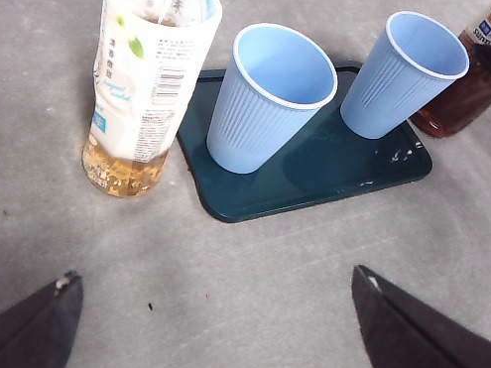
How far should the jaws open to grab the blue cup at (281, 77) (cm)? Reply in plain English.
=> Close to 7.2 centimeters.
Determine the length of the blue cup at (281, 77). Give it in cm. Reply in plain English.
=> Roughly 11.8 centimeters at its longest.
What's the depth to the blue cup at (281, 77) (cm)? Reply in plain English.
=> I'd say 37.7 centimeters.
Of the tray and the bottle at (162, 13), which has the smaller depth? Reply in plain English.
=> The bottle is the nearer one.
Distance between the tray at (326, 163) and the blue cup at (281, 77) please
Give it in cm. Reply in plain English.
=> Around 10.6 centimeters, point to point.
